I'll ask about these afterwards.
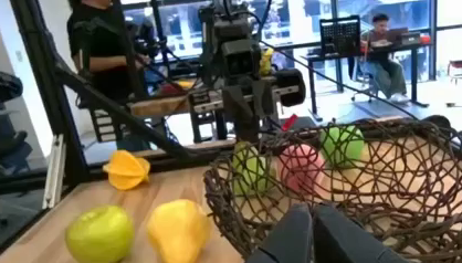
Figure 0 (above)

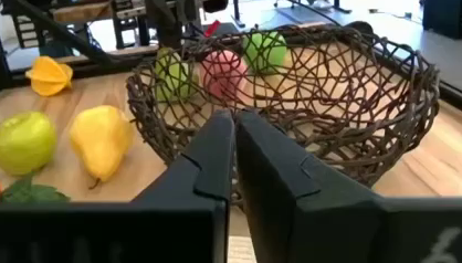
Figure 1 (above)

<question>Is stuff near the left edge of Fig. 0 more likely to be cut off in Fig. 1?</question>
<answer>yes</answer>
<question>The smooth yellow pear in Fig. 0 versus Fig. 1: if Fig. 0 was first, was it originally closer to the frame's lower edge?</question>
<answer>yes</answer>
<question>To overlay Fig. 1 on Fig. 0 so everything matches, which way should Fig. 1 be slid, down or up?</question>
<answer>down</answer>
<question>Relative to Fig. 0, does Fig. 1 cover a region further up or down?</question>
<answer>down</answer>
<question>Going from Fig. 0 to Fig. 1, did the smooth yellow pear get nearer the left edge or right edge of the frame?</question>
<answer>left edge</answer>
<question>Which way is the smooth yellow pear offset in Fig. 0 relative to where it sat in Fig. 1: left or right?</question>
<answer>right</answer>
